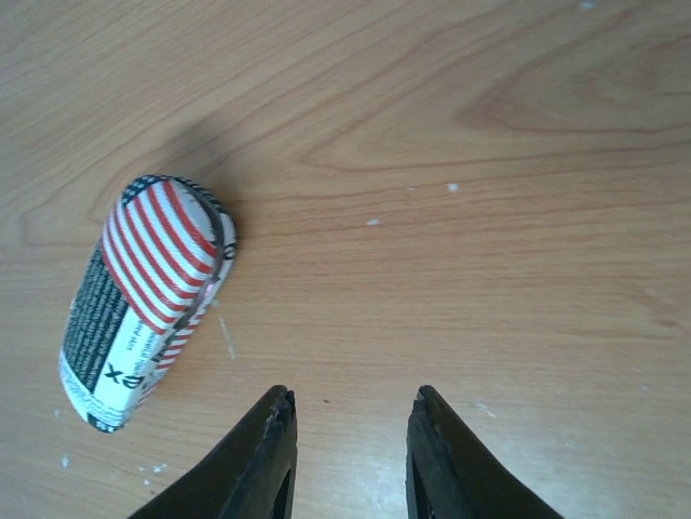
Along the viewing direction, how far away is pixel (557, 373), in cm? 15 centimeters from the camera.
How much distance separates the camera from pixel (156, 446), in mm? Approximately 266 millimeters.
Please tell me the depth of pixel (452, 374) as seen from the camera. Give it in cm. 17 centimeters from the camera.
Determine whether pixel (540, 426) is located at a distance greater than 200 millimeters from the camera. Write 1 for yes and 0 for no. 0
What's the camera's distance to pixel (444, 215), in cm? 16 centimeters.
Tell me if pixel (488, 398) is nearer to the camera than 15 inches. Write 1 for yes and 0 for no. 1
